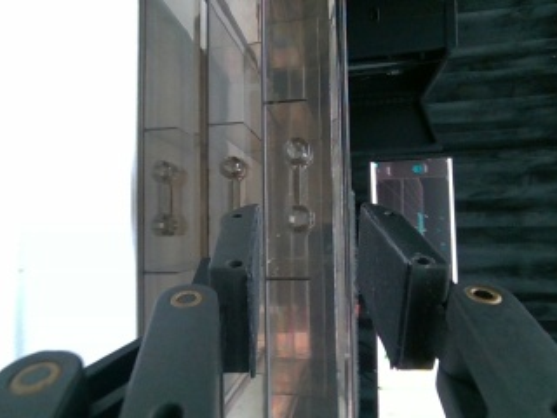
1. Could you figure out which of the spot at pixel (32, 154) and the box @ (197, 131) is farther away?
That's the box @ (197, 131).
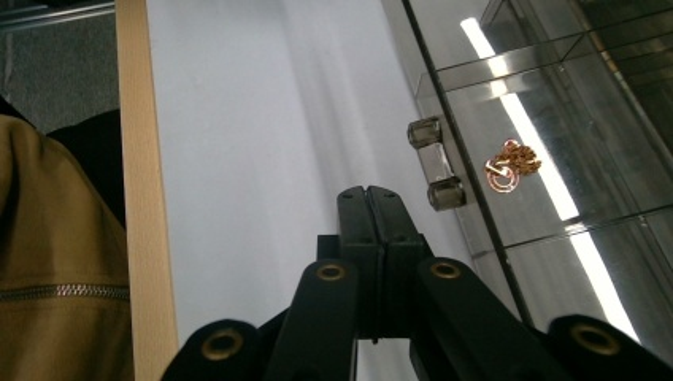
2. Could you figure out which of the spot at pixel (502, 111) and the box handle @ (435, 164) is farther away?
That's the spot at pixel (502, 111).
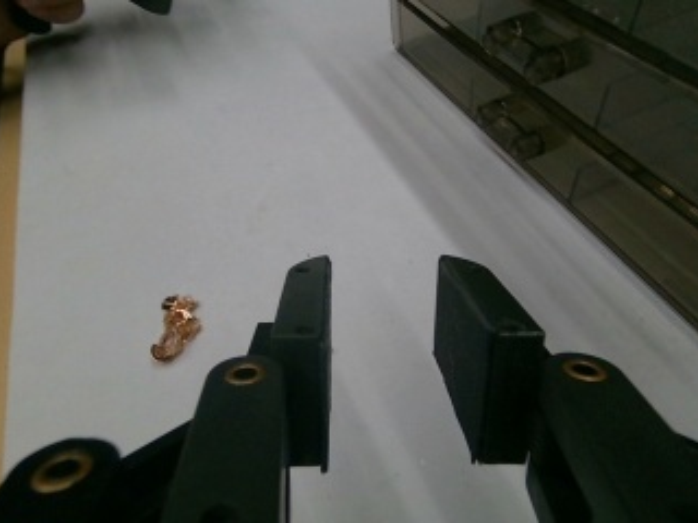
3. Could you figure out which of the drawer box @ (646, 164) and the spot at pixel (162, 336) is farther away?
That's the spot at pixel (162, 336).
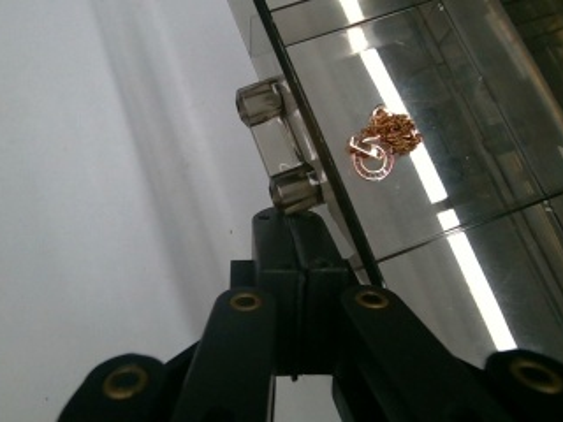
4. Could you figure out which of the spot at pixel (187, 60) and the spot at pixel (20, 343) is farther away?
That's the spot at pixel (187, 60).
